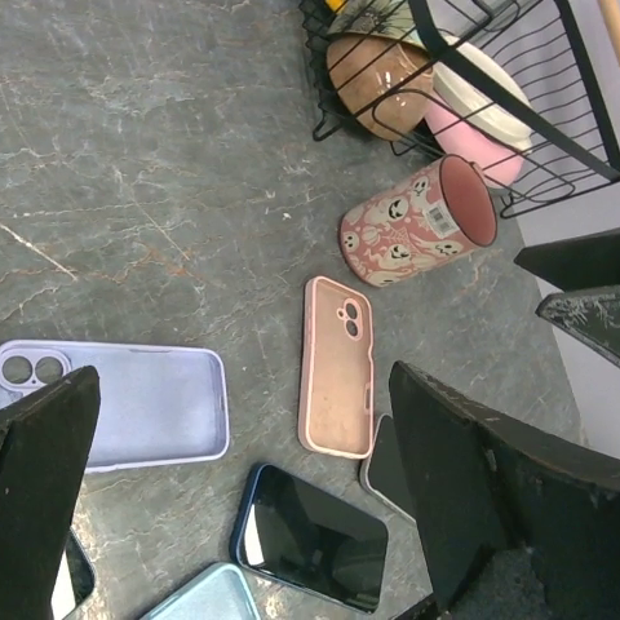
**If an object sitting exactly at the photo's centre swapped places with the lavender case at <162, 416>, which way would that object move, left or right?**
left

**To centre the lavender case at <162, 416> by extending the frame, which side should I extend, right or left?**
left

